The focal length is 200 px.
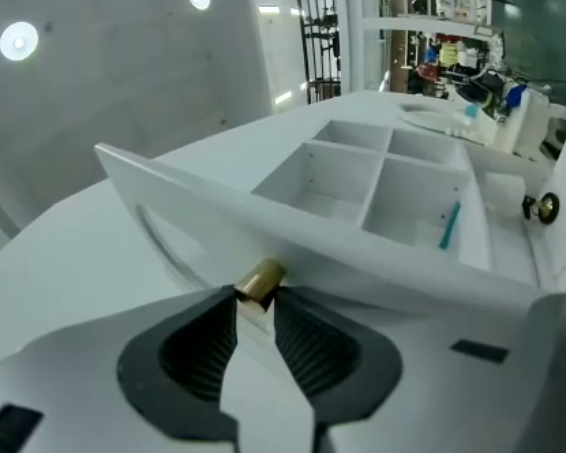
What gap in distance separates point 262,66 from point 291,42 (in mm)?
1111

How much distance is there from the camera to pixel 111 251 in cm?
77.8

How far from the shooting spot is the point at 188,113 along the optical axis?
3.960 m

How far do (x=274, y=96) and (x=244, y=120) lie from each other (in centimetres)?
110.4

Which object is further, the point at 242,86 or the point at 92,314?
the point at 242,86

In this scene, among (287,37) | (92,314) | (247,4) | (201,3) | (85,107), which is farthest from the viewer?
(287,37)

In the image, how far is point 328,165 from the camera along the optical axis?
2.659 feet

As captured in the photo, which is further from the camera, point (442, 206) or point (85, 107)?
point (85, 107)

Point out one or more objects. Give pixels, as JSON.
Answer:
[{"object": "brass knob", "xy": [259, 279]}]

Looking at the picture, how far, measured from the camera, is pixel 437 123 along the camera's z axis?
131.8 centimetres

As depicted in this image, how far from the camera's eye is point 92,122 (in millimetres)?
2454

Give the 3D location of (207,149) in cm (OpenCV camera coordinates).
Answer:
(-55.6, -56.7, 138.7)

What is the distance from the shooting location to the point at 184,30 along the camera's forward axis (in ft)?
9.381

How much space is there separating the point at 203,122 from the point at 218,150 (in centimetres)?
389.4

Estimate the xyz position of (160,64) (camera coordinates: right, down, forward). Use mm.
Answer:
(-2482, -3276, 2928)

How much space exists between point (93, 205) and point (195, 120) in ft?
13.104

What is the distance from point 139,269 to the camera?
712mm

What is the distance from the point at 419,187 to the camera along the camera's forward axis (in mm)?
674
